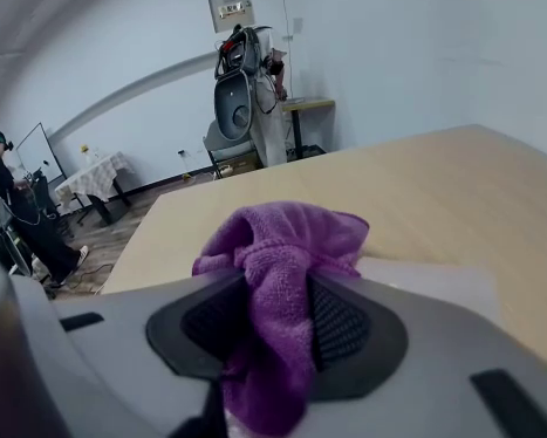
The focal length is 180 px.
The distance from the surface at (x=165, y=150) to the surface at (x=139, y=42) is 1406 mm.
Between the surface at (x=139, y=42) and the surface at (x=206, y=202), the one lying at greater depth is the surface at (x=139, y=42).
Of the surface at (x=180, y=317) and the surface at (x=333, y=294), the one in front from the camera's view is the surface at (x=180, y=317).
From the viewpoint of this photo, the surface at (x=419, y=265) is 147 mm away.
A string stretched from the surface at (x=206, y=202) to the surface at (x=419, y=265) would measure 325 mm.
